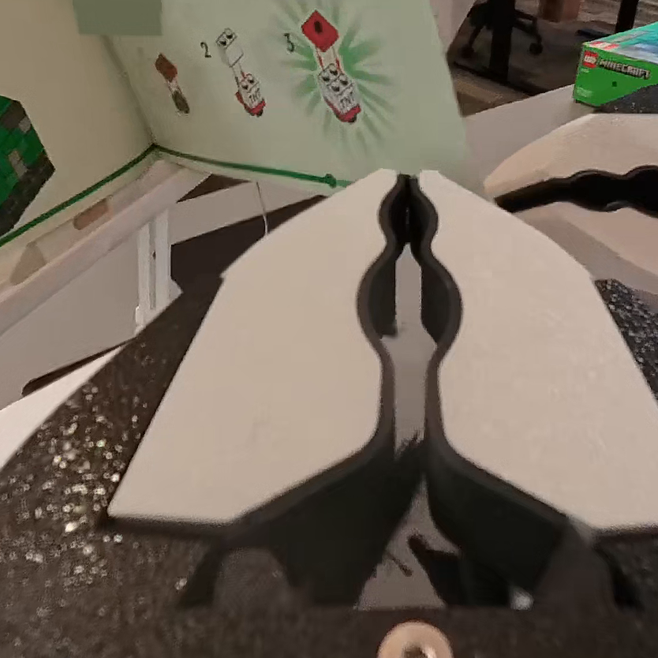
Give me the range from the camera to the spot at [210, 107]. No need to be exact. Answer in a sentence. The camera is 19 cm from the spot at [210, 107].
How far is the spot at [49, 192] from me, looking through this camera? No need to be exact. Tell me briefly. Maybe 25 cm.
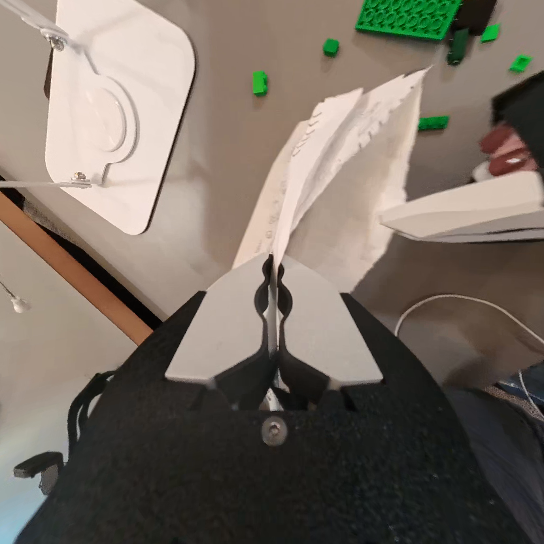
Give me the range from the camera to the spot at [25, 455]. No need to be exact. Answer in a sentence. The camera is 54 cm from the spot at [25, 455].
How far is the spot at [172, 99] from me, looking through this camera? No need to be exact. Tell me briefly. Maybe 23 cm.
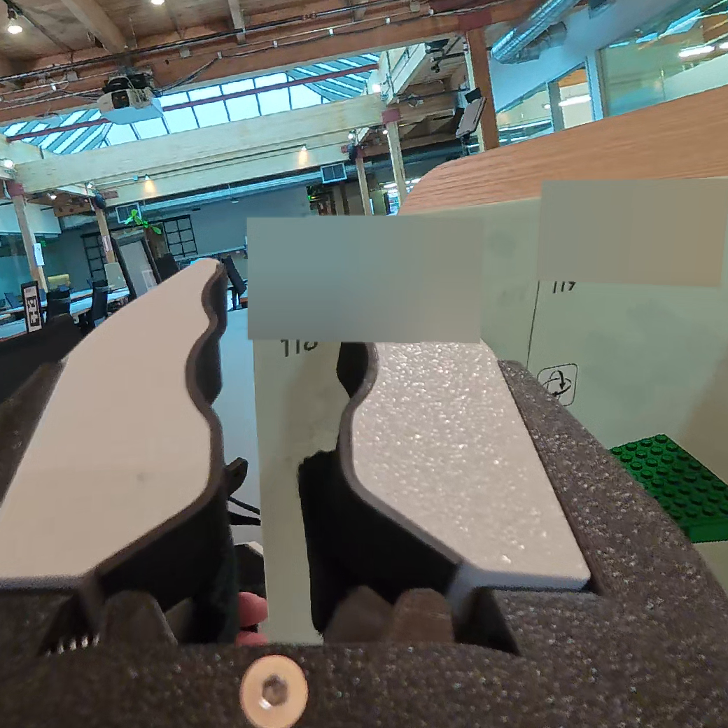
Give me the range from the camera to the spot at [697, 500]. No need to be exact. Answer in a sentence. The camera is 22 cm from the spot at [697, 500].
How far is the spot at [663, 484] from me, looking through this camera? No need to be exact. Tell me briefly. Maybe 23 cm.
